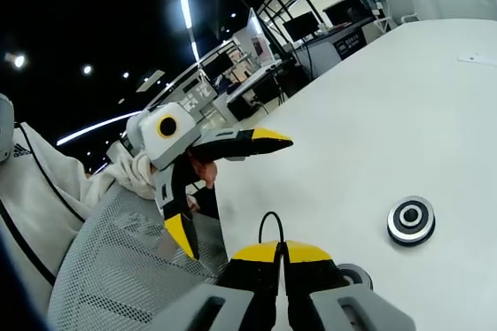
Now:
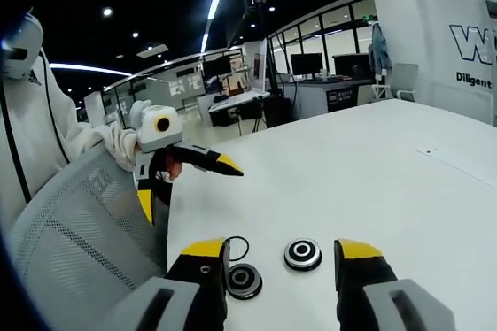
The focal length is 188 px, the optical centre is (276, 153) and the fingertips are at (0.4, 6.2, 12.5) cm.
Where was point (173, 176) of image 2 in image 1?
[210, 182]
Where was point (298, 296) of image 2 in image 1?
[422, 281]
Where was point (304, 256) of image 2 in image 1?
[416, 224]
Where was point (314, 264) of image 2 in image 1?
[428, 232]
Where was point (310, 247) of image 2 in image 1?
[421, 209]
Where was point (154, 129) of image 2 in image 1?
[160, 137]
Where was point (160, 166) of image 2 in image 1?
[190, 178]
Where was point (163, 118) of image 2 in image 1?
[165, 118]
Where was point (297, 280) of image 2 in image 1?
[413, 259]
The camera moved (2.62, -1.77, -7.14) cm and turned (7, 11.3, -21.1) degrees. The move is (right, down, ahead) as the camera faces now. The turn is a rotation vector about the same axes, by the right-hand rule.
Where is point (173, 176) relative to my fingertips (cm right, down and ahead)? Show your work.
Same point in image 1: (210, 182)
Lens distortion: too large to triangulate
Depth by eye ≈ 29.7 cm
Right of the camera ≈ -18.4 cm
Down from the camera ≈ 4.2 cm
From the fingertips = (right, down, depth) - fingertips = (-18.4, 4.2, 29.7) - (0.4, 6.2, 12.5) = (-18.8, -2.0, 17.2) cm
Between the fingers? no
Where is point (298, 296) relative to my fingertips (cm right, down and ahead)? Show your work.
Same point in image 1: (422, 281)
Lens distortion: too large to triangulate
Depth by eye ≈ 15.5 cm
Right of the camera ≈ 2.3 cm
Down from the camera ≈ 15.2 cm
From the fingertips = (right, down, depth) - fingertips = (2.3, 15.2, 15.5) - (0.4, 6.2, 12.5) = (1.9, 9.0, 3.0) cm
Between the fingers? no
